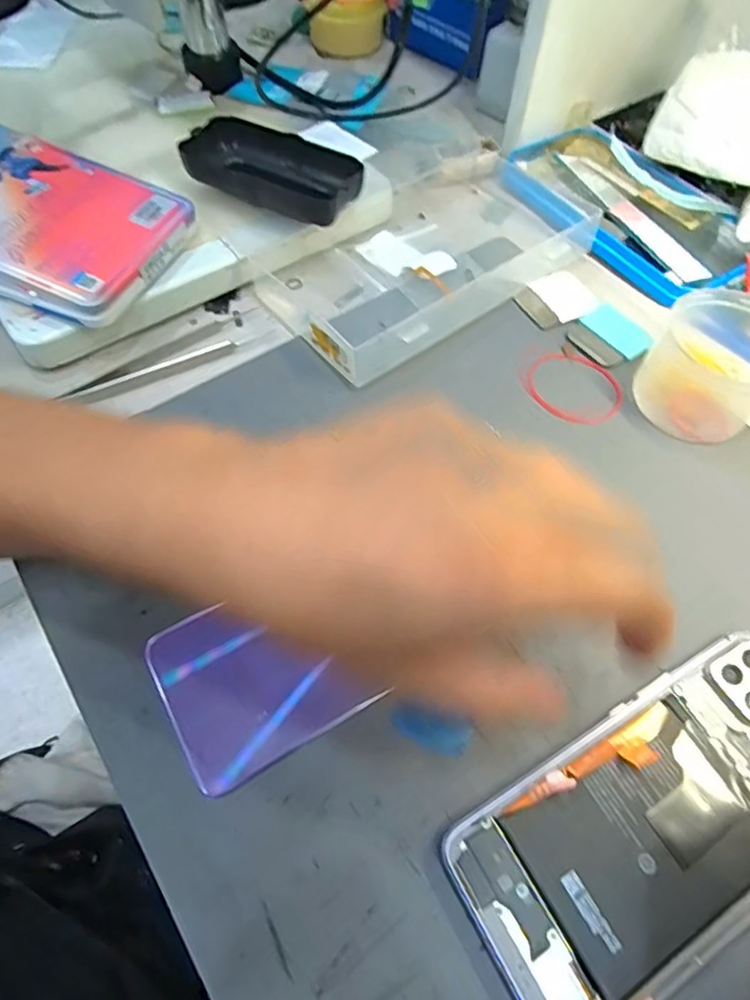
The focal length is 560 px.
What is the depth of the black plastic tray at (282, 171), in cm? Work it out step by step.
Edges: (185, 139), (356, 199)
Physical size across the line of sight ≈ 11.4 cm
Size in pixels = √((356 - 185)² + (199 - 139)²) = 181 px
Depth = focal length · physical size / size in pixels = 560 · 11.4 / 181 = 35.3 cm
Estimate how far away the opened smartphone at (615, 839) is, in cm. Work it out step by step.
Edges: (726, 635), (724, 999)
Physical size across the line of sight ≈ 13.3 cm
Size in pixels = √((726 - 724)² + (999 - 635)²) = 364 px
Depth = focal length · physical size / size in pixels = 560 · 13.3 / 364 = 20.5 cm
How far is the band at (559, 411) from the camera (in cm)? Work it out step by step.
Edges: (531, 365), (617, 413)
Physical size across the line of sight ≈ 5.6 cm
Size in pixels = √((617 - 531)² + (413 - 365)²) = 98 px
Depth = focal length · physical size / size in pixels = 560 · 5.6 / 98 = 32.0 cm
